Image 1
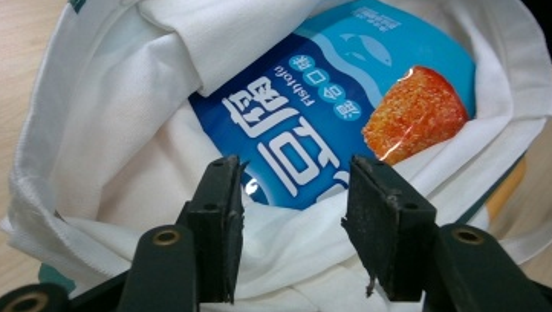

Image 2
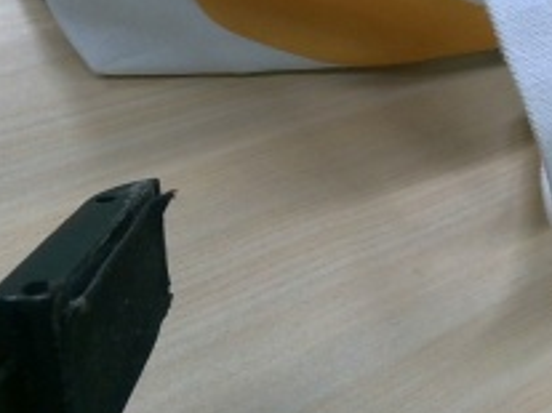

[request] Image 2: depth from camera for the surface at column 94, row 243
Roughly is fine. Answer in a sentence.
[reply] The estimated depth of the surface at column 94, row 243 from the camera is 78 mm.
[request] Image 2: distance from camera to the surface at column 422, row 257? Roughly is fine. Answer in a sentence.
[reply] The depth at the surface at column 422, row 257 is 172 mm.
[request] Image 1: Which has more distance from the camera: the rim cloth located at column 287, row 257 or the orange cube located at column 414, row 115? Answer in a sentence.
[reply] Out of the orange cube located at column 414, row 115 and the rim cloth located at column 287, row 257, the one further from the camera is the orange cube.
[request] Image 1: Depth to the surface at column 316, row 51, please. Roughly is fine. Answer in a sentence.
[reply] The surface at column 316, row 51 appears at a camera distance of 231 mm.
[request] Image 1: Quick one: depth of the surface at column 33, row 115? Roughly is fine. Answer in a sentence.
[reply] The range from the camera to the surface at column 33, row 115 is 107 mm.
